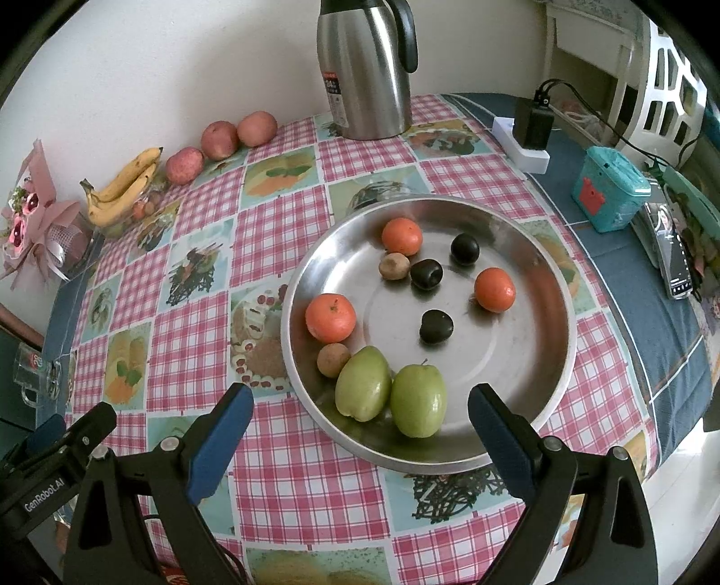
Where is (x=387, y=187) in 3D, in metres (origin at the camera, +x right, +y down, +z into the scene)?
(0.034, -0.143, 0.301)

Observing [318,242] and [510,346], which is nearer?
[510,346]

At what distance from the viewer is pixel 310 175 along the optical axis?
1.098 ft

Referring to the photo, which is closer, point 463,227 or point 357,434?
point 357,434

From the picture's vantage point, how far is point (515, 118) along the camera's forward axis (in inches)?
10.01

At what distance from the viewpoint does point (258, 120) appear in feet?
1.227

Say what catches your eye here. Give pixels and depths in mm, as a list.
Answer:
- round metal plate (518, 374): 187 mm

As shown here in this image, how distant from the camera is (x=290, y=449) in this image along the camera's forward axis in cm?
19.4

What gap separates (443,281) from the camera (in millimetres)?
238

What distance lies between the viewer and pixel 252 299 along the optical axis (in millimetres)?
264

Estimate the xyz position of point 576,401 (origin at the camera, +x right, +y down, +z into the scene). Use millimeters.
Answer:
(179, 76, 166)

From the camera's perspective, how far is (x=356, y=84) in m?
0.280

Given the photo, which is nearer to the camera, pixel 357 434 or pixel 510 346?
pixel 357 434

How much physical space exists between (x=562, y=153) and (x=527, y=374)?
1.238 feet

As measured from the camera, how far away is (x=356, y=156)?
0.339 meters

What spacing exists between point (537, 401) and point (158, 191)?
2.091ft

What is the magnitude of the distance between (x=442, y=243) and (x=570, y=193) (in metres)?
0.219

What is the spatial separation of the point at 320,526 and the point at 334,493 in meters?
0.030
